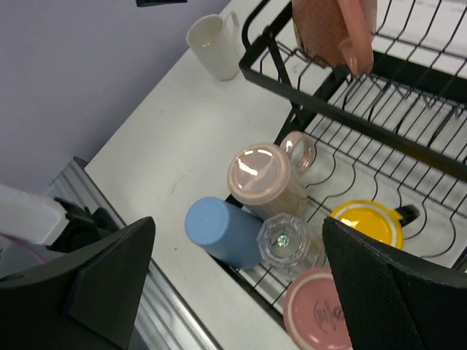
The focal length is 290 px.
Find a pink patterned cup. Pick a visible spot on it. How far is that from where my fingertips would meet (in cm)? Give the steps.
Where the fingertips would meet: pixel (236, 214), depth ≈ 14.9 cm
Pink patterned cup: pixel (263, 179), depth ≈ 34.8 cm
Forward = object depth - fingertip depth = 34.8 - 14.9 = 19.9 cm
Right of the fingertips ≈ 3.0 cm
Down from the fingertips ≈ -1.9 cm
Distance = √(forward² + right² + down²) = √(19.9² + 3.0² + (-1.9)²) = 20.2 cm
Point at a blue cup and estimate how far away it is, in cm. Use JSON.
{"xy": [219, 230], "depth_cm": 32.8}
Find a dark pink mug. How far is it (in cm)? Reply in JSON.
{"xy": [321, 316], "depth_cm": 27.2}
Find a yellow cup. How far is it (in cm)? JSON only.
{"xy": [365, 222], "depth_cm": 31.7}
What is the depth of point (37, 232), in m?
0.415
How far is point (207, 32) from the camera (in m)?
0.573
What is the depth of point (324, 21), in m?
0.248
